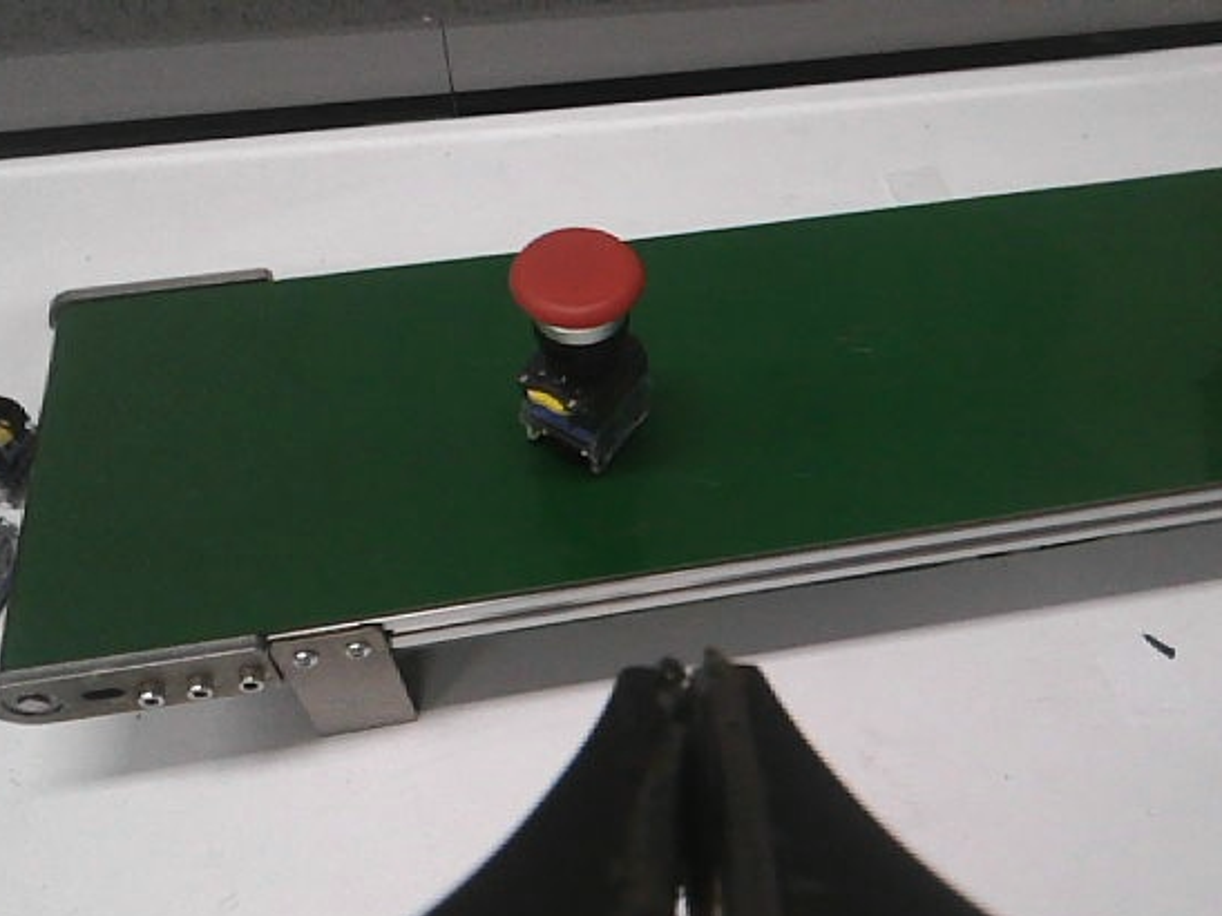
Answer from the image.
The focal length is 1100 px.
- I'm curious how wide the red button is.
A) 0.08 m
B) 0.15 m
C) 0.04 m
D) 0.02 m
- C) 0.04 m
